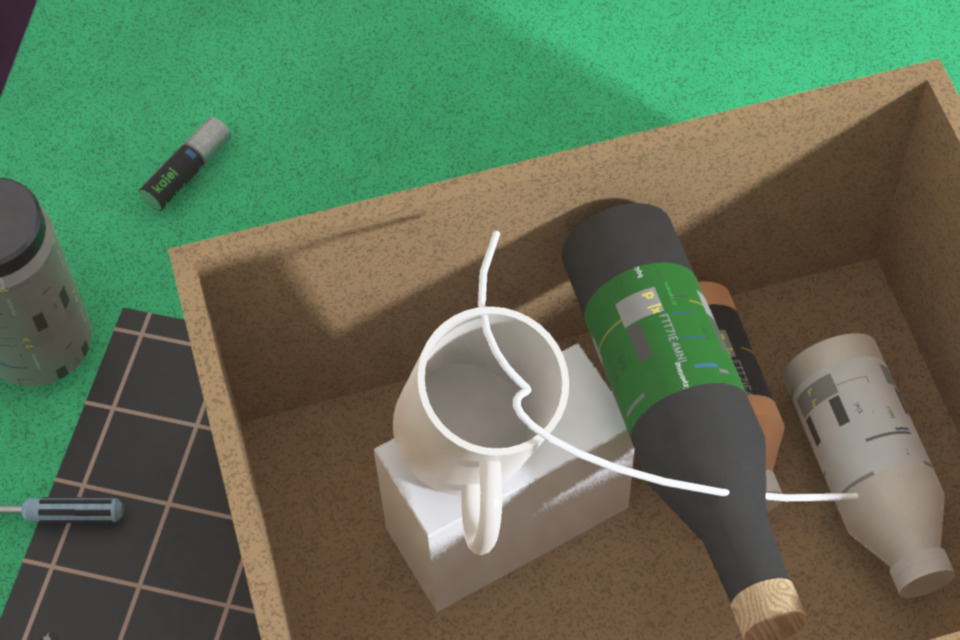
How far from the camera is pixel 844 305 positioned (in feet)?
3.571

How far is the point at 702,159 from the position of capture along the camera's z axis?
0.965 m

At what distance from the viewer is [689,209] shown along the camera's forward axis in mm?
1002

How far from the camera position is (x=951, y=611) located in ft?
3.254

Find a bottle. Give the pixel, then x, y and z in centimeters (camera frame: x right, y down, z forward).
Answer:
[872,458], at (20.2, 7.1, 98.0)

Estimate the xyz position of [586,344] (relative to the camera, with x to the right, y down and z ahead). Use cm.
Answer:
(6.0, 1.4, 107.9)

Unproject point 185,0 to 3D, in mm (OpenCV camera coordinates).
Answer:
(-189, -205, 1221)

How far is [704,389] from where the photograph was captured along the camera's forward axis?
0.894 metres

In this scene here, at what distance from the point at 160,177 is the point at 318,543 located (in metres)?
0.253

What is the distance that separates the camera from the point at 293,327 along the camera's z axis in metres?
0.990

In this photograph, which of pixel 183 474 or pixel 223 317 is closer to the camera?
pixel 223 317

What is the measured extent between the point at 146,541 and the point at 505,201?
27.5cm

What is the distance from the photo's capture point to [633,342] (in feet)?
3.011

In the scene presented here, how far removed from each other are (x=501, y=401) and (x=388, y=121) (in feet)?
0.952

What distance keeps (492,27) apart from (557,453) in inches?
14.48

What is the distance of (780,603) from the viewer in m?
0.843

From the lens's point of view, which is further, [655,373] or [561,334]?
[561,334]

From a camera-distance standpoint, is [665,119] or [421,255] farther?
[665,119]
